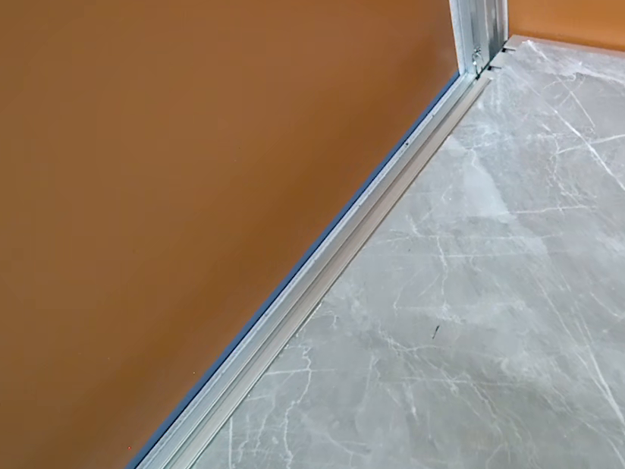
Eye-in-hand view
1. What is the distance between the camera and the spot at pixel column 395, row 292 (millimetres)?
311
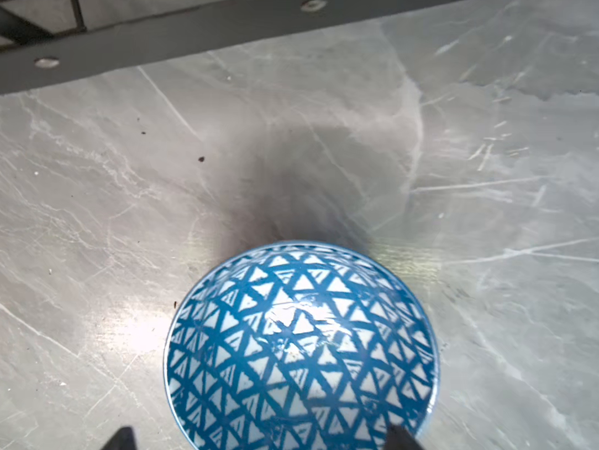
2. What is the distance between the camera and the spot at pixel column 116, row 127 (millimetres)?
186
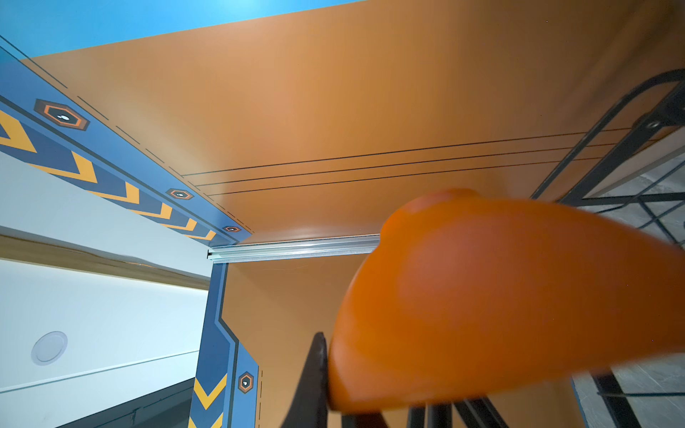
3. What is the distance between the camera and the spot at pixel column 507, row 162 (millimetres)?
410
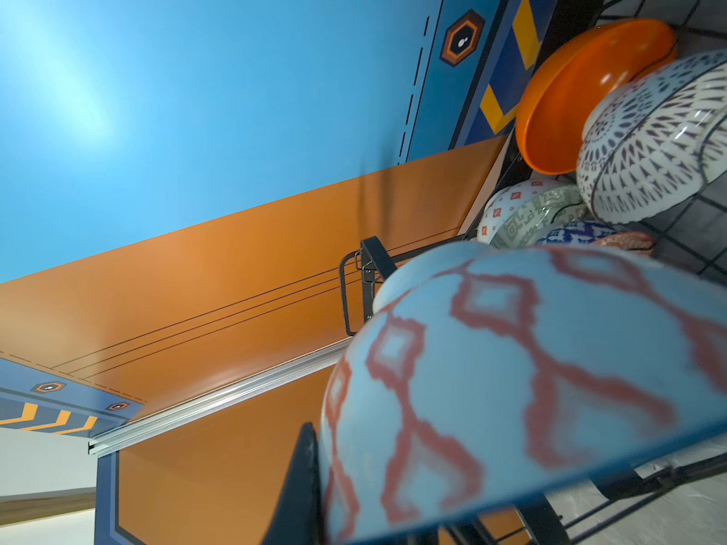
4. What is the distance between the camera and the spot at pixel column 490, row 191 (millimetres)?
521
